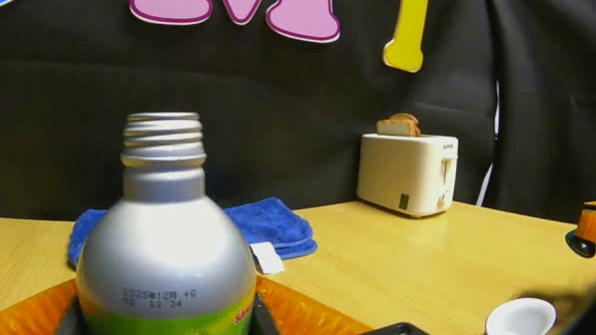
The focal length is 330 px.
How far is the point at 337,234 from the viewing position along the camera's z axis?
50.0cm

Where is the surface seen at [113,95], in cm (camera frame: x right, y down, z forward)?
(-24.3, -11.0, 36.2)

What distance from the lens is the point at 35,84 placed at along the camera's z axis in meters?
0.292

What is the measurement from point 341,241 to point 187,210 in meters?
0.416

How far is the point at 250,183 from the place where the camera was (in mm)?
543

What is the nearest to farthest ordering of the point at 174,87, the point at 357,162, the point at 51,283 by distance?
the point at 51,283
the point at 174,87
the point at 357,162

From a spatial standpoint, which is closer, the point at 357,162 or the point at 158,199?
the point at 158,199

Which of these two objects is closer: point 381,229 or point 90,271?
point 90,271

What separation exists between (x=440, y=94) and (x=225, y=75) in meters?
0.550

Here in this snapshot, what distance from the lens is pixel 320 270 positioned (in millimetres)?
371

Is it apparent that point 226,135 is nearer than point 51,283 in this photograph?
No

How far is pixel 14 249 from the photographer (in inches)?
10.30

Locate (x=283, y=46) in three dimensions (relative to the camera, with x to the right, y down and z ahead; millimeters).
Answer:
(-13, -219, 486)

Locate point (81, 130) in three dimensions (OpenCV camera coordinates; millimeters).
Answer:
(-286, -53, 351)

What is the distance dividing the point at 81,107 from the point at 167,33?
169 millimetres

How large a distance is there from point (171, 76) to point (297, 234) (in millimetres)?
307

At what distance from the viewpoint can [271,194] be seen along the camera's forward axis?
0.579 m

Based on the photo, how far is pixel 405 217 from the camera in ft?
1.970

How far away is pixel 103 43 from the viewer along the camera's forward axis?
32.7 cm

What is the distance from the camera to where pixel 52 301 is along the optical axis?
83mm

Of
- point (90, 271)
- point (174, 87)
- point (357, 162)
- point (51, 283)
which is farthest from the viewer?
point (357, 162)

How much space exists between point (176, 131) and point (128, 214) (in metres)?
0.031

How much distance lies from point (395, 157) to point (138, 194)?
575 mm
